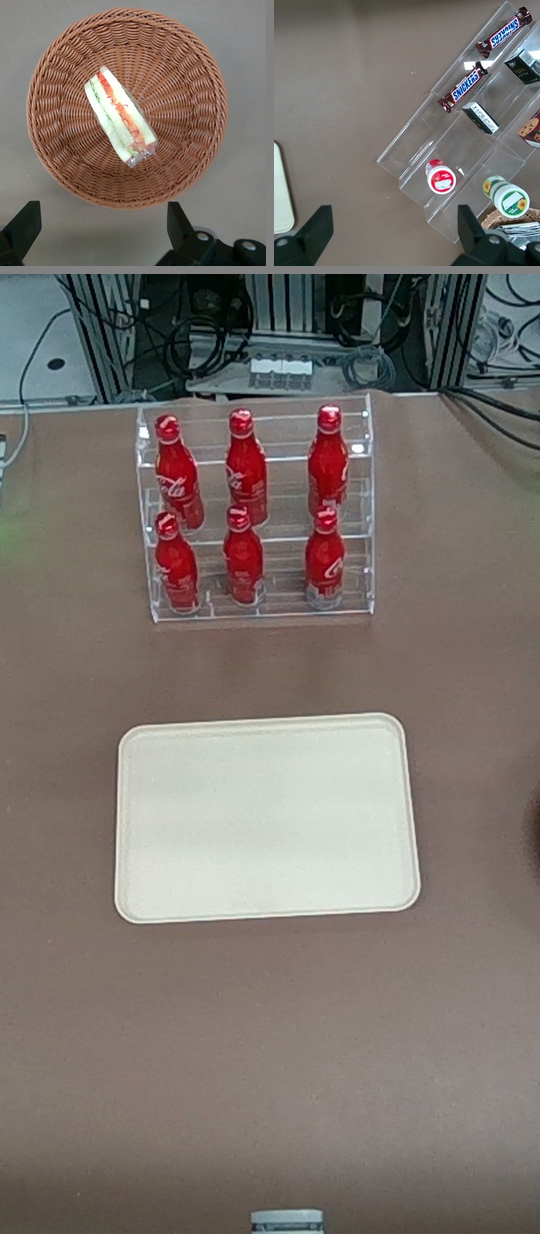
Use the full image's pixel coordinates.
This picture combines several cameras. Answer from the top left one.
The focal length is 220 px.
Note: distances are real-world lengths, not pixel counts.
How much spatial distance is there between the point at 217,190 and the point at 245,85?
192mm

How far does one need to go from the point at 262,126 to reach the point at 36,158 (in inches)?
15.76

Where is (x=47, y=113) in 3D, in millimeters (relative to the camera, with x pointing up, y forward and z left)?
(30, 326, 133)

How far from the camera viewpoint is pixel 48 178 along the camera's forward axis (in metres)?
0.382

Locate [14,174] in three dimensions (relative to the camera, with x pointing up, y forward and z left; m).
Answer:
(-0.076, 0.378, 0.215)

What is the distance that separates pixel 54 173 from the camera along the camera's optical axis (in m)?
0.327

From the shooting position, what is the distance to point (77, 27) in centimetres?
28.4

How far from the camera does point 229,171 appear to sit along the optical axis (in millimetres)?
396

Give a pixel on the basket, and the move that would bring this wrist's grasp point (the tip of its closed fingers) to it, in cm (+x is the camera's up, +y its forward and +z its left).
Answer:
(187,71), offset (14.8, 17.2, -10.3)

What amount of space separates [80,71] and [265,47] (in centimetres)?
29.9

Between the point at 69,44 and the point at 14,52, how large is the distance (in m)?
0.112

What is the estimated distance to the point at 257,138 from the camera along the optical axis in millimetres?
386

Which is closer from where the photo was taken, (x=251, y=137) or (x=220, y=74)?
(x=220, y=74)

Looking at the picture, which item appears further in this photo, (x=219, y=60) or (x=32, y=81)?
(x=219, y=60)

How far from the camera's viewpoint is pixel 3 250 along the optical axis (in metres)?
0.089

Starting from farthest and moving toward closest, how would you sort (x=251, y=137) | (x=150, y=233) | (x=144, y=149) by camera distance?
(x=150, y=233) → (x=251, y=137) → (x=144, y=149)

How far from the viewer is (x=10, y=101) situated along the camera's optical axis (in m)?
0.353

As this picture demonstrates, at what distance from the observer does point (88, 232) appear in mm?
407
